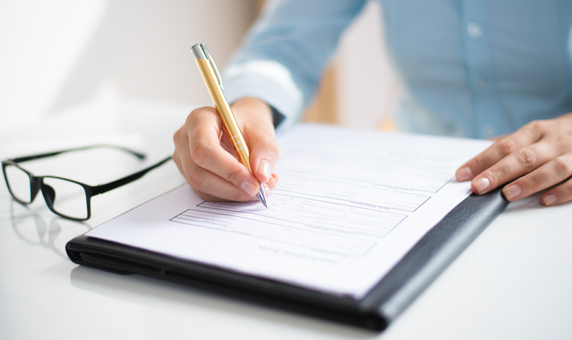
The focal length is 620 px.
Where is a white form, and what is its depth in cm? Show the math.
Position in the image: (315, 210)
Opposite edges: (92, 236), (490, 142)
Apparent size = √((490 − 92)² + (236 − 142)²) = 409 px
Actual size ≈ 30.1 cm
Depth = focal length × actual size / apparent size = 620 × 30.1 / 409 = 45.6 cm
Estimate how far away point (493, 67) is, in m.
0.744
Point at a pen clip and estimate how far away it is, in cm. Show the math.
Position in the image: (213, 66)
Opposite edges: (202, 44), (224, 89)
Apparent size = √((224 − 202)² + (89 − 44)²) = 50 px
Actual size ≈ 4.2 cm
Depth = focal length × actual size / apparent size = 620 × 4.2 / 50 = 52.1 cm
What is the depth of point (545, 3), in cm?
68.9
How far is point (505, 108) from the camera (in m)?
0.771
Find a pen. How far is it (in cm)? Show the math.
Position in the image: (224, 109)
Opposite edges: (198, 44), (267, 208)
Apparent size = √((267 − 198)² + (208 − 44)²) = 178 px
Actual size ≈ 14.7 cm
Depth = focal length × actual size / apparent size = 620 × 14.7 / 178 = 51.2 cm
